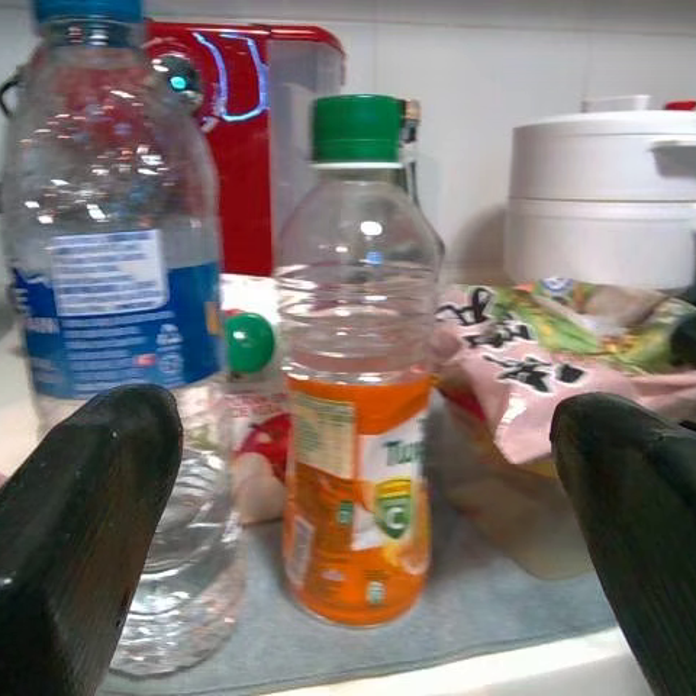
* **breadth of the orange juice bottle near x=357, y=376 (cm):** 4.8
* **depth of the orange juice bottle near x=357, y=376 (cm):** 18.9
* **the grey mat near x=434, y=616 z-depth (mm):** 223
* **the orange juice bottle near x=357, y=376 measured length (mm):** 180
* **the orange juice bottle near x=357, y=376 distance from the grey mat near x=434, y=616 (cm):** 10.4
